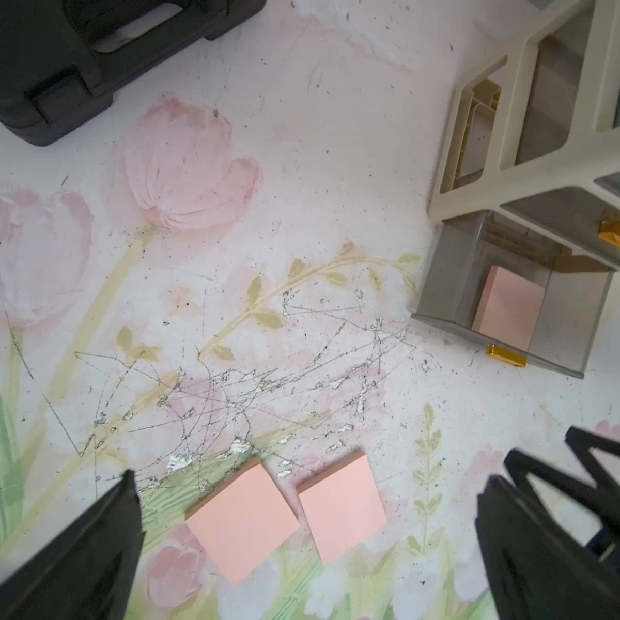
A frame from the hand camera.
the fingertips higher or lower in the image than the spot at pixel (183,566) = higher
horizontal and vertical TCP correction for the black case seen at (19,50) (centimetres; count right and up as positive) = [-17.5, +12.0]
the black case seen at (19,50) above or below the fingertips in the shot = above
